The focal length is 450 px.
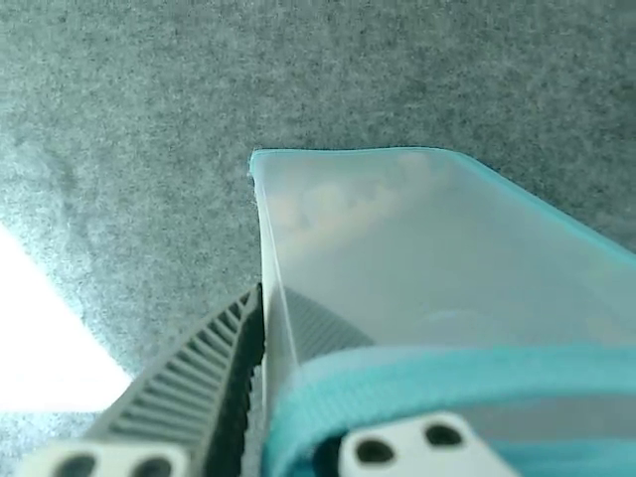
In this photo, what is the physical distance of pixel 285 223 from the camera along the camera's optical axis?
22.0 cm

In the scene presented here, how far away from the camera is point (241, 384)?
10.1 centimetres

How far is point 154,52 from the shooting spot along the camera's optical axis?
10.35 inches

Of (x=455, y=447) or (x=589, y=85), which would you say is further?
(x=589, y=85)

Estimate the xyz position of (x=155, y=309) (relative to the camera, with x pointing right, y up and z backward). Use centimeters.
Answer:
(-9.4, -3.9, -26.0)

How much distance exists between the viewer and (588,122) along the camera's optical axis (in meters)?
0.251

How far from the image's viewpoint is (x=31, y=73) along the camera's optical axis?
26.6cm

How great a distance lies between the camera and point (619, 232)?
0.249 m

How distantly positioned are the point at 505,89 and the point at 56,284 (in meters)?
0.280

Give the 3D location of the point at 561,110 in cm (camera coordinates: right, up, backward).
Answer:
(13.6, 7.3, -25.2)

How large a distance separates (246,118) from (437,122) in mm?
109

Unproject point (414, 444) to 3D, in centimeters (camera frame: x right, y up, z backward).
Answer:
(1.5, -3.1, -6.9)

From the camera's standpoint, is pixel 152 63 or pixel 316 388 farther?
pixel 152 63

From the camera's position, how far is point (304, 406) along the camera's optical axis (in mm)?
85

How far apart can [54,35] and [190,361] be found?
10.16 inches

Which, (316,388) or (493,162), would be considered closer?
(316,388)

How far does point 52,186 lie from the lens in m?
0.264

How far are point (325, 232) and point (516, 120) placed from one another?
131 millimetres

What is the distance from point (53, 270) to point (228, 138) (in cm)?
12.8

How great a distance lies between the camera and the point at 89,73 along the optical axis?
0.264m
